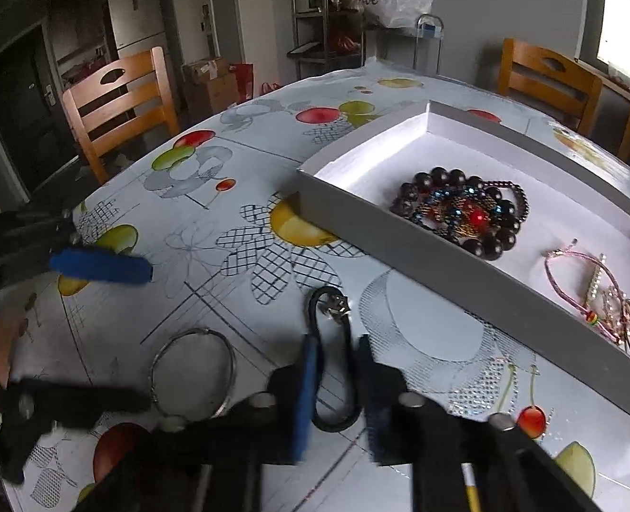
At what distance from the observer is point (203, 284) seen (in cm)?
16.1

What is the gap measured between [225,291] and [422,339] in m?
0.107

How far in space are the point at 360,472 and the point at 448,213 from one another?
15.2 cm

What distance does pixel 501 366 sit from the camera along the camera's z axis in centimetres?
11.3

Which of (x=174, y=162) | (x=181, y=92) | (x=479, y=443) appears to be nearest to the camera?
(x=479, y=443)

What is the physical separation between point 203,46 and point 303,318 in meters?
3.529

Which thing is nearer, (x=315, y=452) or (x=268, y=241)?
(x=315, y=452)

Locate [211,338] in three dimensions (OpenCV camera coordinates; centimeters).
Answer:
(-5.2, 4.1, 13.7)

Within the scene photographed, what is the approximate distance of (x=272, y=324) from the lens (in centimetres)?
14.1

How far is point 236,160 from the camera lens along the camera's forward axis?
25.7cm

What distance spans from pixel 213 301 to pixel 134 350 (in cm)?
5.5

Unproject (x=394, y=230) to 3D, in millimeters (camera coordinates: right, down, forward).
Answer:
(38, -12, 136)

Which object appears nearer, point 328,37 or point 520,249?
point 520,249

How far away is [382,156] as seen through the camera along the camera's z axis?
9.01 inches

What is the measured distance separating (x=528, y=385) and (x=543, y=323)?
0.033 metres

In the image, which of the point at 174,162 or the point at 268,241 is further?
the point at 174,162

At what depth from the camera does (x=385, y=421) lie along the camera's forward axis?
70mm

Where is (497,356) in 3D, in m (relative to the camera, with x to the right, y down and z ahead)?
(0.089, 0.048, 0.117)

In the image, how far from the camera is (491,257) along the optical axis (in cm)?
14.8

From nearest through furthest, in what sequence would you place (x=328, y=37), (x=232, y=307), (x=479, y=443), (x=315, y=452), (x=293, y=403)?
(x=479, y=443)
(x=293, y=403)
(x=315, y=452)
(x=232, y=307)
(x=328, y=37)

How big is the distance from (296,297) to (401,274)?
0.191ft

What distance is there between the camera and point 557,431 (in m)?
0.084

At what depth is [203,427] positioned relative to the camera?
0.214 ft
